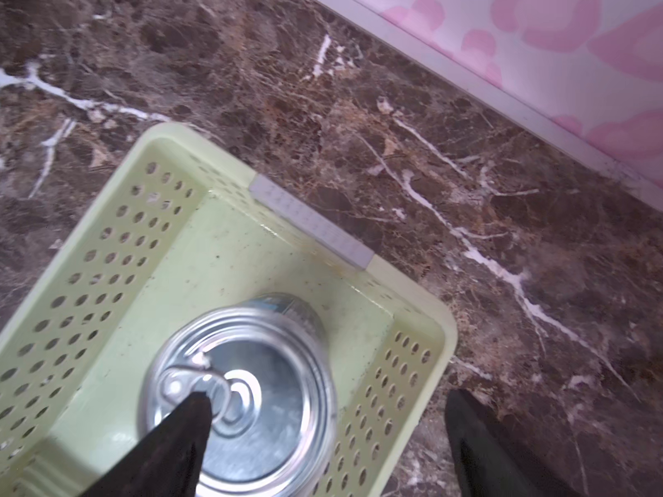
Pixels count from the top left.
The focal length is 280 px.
**Along the viewing direction, how far away is pixel (623, 468)?**
9.7 inches

**what depth is pixel (528, 386) at**
9.7 inches

**dist pixel (559, 204) to pixel (198, 92)?**
13.4 inches

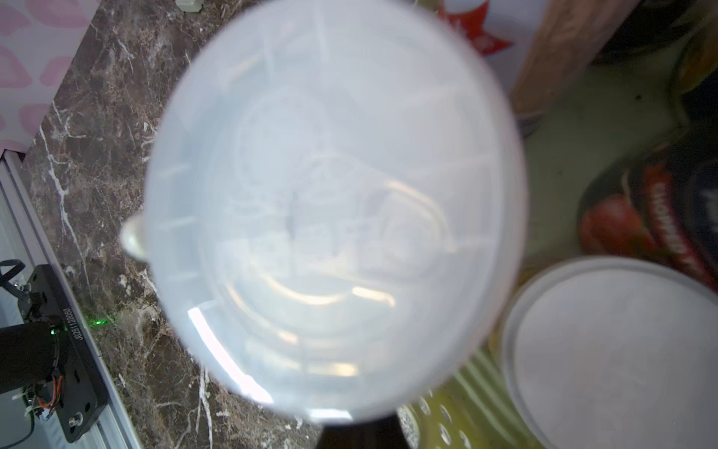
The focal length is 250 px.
**Along the viewing direction, how far away is pixel (137, 373)?**
10.4 inches

**what depth is pixel (122, 178) at**
11.6 inches

**dist pixel (586, 266) to pixel (123, 97)?**
17.6 inches

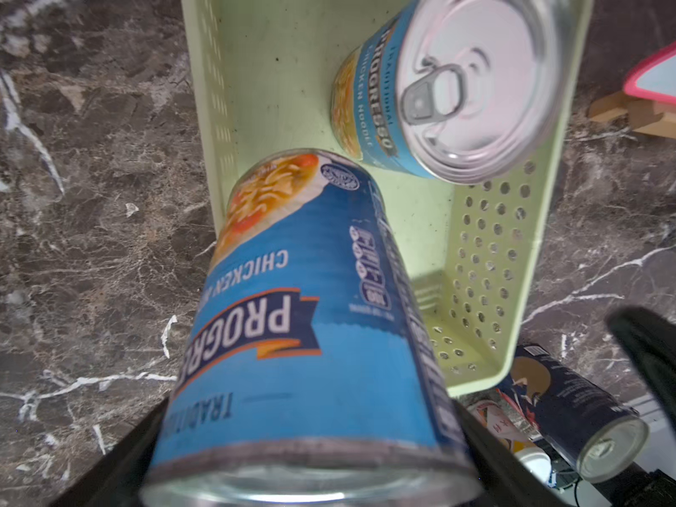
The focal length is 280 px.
**Along the viewing direction, how far away is pixel (620, 354)?**
17.5 inches

**what depth is pixel (216, 319) at**
2.9 inches

**dist pixel (203, 231) to pixel (216, 319)?**
6.7 inches

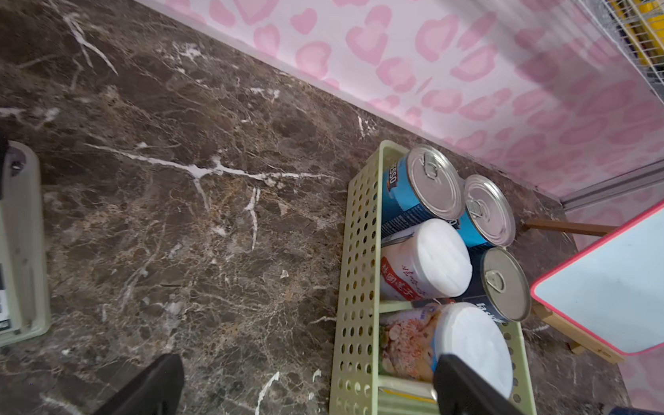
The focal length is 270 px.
**Along the viewing direction, how far away is pixel (279, 216)?**
12.4 inches

**what depth is pixel (117, 217) at**
9.0 inches

**dist pixel (539, 353) to pixel (353, 319)?**
15.5 inches

